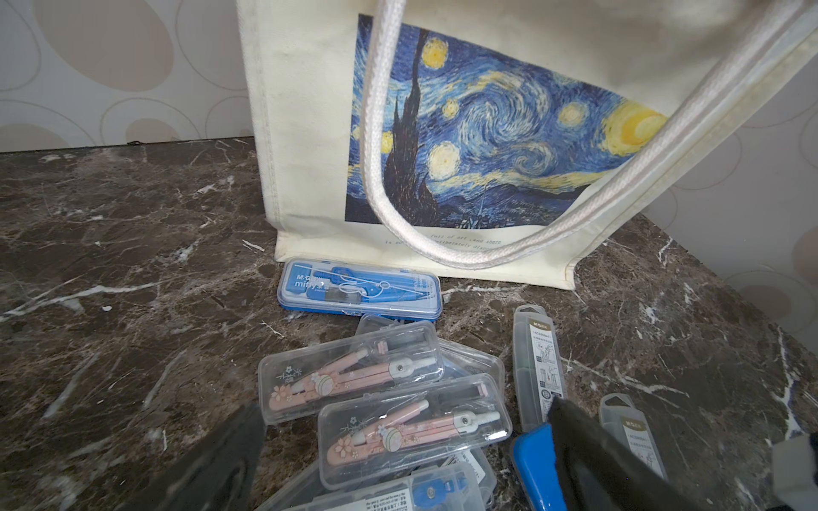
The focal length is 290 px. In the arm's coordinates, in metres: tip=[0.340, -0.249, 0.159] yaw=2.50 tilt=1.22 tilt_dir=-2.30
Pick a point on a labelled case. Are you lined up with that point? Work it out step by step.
Labelled case: at (387, 432)
Going straight down, the gripper lands at: (363, 471)
Gap right in the image: about 0.014 m
Gap up in the image: about 0.021 m
Image right, in the arm's axes = (cos(yaw), sin(yaw)) = (cos(2.50), sin(2.50)) = (-0.801, 0.598)
Image up, in the arm's axes = (-sin(yaw), cos(yaw)) = (-0.598, -0.801)
Move = gap right * image right + gap up * image up = 0.014 * (-0.801, 0.598) + 0.021 * (-0.598, -0.801) = (-0.024, -0.008) m
Goal = tip + move = (0.340, -0.249) + (-0.024, -0.008) = (0.316, -0.257) m
Distance to move = sqrt((-0.024)^2 + (-0.008)^2) = 0.025 m
Lined up (within 0.02 m)? 0.025 >= 0.02, so no
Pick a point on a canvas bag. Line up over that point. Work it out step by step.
Canvas bag: at (549, 86)
Going straight down, the gripper lands at: (363, 471)
Gap right in the image: about 0.090 m
Gap up in the image: about 0.185 m
Image right, in the arm's axes = (cos(yaw), sin(yaw)) = (cos(2.50), sin(2.50)) = (-0.801, 0.598)
Image up, in the arm's axes = (-sin(yaw), cos(yaw)) = (-0.598, -0.801)
Move = gap right * image right + gap up * image up = 0.090 * (-0.801, 0.598) + 0.185 * (-0.598, -0.801) = (-0.183, -0.094) m
Goal = tip + move = (0.340, -0.249) + (-0.183, -0.094) = (0.157, -0.343) m
Distance to move = sqrt((-0.183)^2 + (-0.094)^2) = 0.206 m
Already lined up (within 0.02 m)? 0.206 >= 0.02, so no
